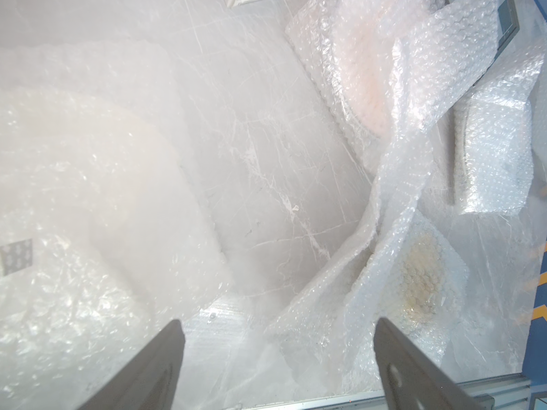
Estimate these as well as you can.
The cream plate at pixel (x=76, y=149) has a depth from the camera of 4.8 in.
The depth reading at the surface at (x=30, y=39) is 5.9 in.
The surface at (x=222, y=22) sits 7.8 in from the camera.
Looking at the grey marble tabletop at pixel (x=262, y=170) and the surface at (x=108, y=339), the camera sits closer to the surface at (x=108, y=339).
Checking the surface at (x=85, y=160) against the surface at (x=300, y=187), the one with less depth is the surface at (x=85, y=160).
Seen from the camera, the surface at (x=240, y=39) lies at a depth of 8.1 in.
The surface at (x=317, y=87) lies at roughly 9.1 in from the camera.
